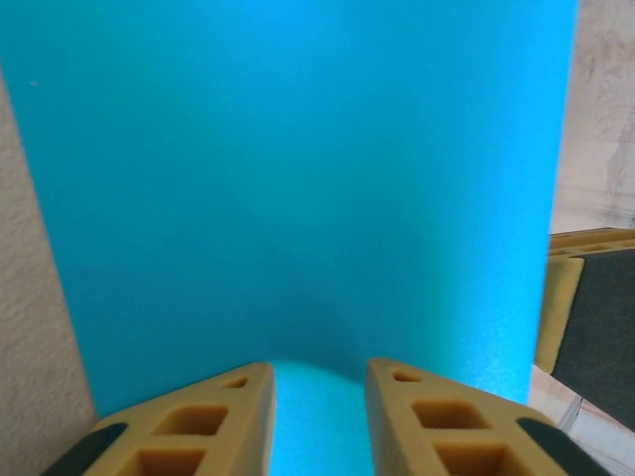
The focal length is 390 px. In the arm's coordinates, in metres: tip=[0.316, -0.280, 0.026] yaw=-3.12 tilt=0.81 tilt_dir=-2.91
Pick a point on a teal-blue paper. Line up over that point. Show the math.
Teal-blue paper: pixel (305, 185)
Spot straight below the gripper: (316, 376)
Offset right in the image ≈ -0.001 m
Offset up in the image ≈ 0.046 m
Image right, in the arm's axes = (cos(yaw), sin(yaw)) = (cos(-3.12), sin(-3.12)) = (-1.000, -0.022)
Image up, in the arm's axes = (-sin(yaw), cos(yaw)) = (0.022, -1.000)
Move = offset right · image right + offset up · image up = -0.001 · (-1.000, -0.022) + 0.046 · (0.022, -1.000) = (0.002, -0.046) m
Goal = tip + move = (0.316, -0.280) + (0.002, -0.046) = (0.318, -0.326) m
Distance to move = √(0.002² + (-0.046)²) = 0.046 m
Lined up before the move (within 0.02 m)? 0.046 ≥ 0.02, so no
